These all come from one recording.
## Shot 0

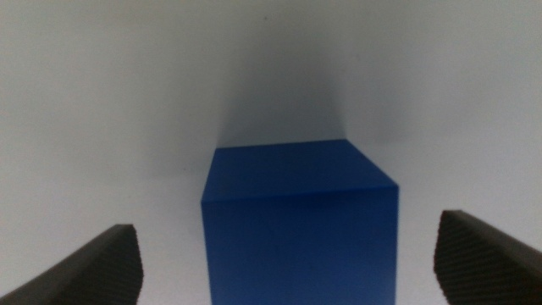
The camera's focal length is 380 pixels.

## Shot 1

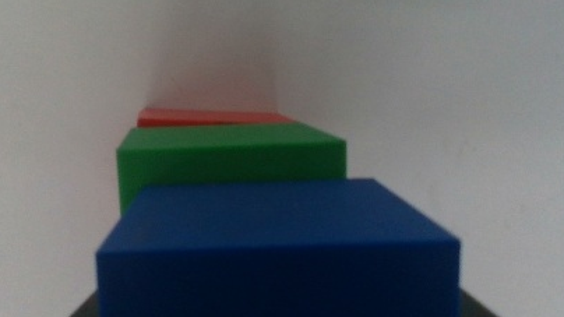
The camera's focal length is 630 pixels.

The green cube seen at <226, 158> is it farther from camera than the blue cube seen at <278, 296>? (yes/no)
Yes.
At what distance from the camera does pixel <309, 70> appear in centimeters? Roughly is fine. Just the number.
23
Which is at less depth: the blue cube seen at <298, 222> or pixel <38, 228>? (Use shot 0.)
blue cube seen at <298, 222>
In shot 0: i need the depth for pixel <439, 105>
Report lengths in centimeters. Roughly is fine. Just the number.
15
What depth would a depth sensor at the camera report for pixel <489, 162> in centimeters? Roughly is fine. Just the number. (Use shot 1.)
25
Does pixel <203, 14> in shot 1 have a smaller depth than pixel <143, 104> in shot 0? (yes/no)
No.
